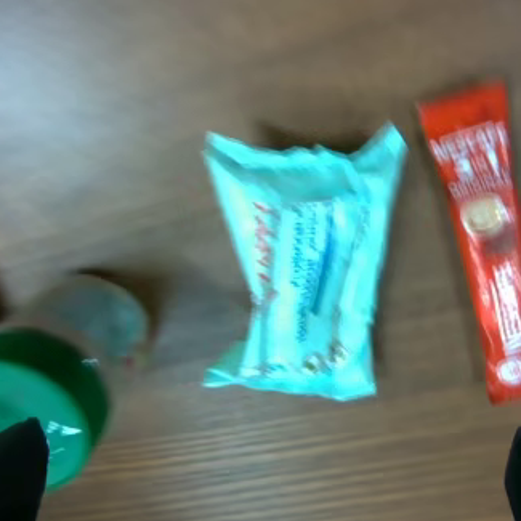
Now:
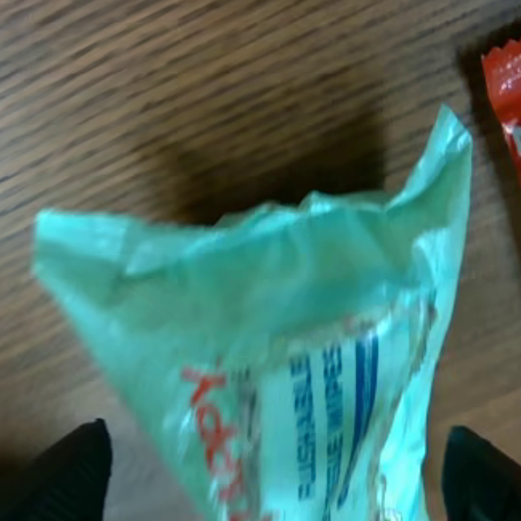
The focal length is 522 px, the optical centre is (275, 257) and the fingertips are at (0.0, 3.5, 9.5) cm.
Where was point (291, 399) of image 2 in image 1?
[293, 225]
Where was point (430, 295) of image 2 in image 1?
[366, 205]
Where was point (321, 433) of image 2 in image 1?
[305, 251]
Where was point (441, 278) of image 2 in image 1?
[375, 200]
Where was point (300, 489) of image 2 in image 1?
[292, 279]
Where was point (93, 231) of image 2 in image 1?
[229, 145]
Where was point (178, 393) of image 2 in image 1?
[250, 211]
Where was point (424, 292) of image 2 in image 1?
[361, 200]
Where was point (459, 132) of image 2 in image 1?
[397, 137]
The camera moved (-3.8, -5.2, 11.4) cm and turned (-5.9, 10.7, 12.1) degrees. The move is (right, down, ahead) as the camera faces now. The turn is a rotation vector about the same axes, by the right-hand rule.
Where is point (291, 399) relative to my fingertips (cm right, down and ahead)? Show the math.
In image 1: (293, 225)
Lens distortion: small
Corrected for the turn = (293, 225) rotated by (5.9, -10.7, -12.1) degrees = (182, 177)
Disparity in y = 177 - 399 = -222 px
Pixels from centre = 177 - 257 = -80 px
Depth = (focal length * move down - pixels from centre * move ahead) / disparity = (522 * (-5.2) - (-80) * 11.4) / (-222) = (-2714.4 - (-912)) / (-222) = -1802.4 / (-222) = 8.1 cm
Right of the camera = (x - centre x) * depth / focal length = (291 - 275) * 8.1 / 522 = 0.2 cm
Down from the camera = (y - centre y) * depth / focal length = (399 - 257) * 8.1 / 522 = 2.2 cm
From the fingertips = (right, down, depth) - fingertips = (0.2, 2.2, 8.1) - (0.0, 3.5, 9.5) = (0.2, -1.3, -1.4) cm
If I closed now, would that point be between the fingertips? maybe
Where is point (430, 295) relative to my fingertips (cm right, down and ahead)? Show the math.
In image 1: (366, 205)
Lens distortion: small
Corrected for the turn = (366, 205) rotated by (5.9, -10.7, -12.1) degrees = (250, 143)
Disparity in x = 250 - 430 = -180 px
Pixels from centre = 250 - 275 = -25 px
Depth = (focal length * move right - pixels from centre * move ahead) / disparity = (522 * (-3.8) - (-25) * 11.4) / (-180) = (-1983.6 - (-285)) / (-180) = -1698.6 / (-180) = 9.4 cm
Right of the camera = (x - centre x) * depth / focal length = (430 - 275) * 9.4 / 522 = 2.8 cm
Down from the camera = (y - centre y) * depth / focal length = (295 - 257) * 9.4 / 522 = 0.7 cm
From the fingertips = (right, down, depth) - fingertips = (2.8, 0.7, 9.4) - (0.0, 3.5, 9.5) = (2.8, -2.8, -0.1) cm
If I closed now, would that point be between the fingertips? no
